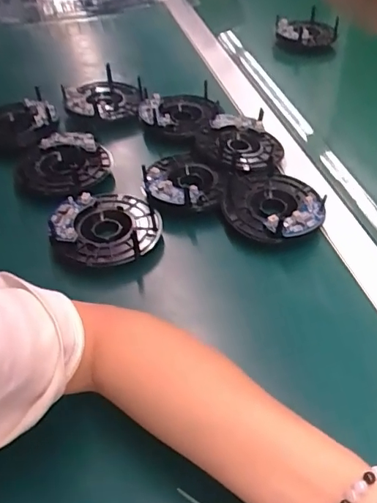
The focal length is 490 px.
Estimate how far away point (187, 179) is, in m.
0.50
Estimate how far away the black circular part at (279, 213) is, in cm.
48.4
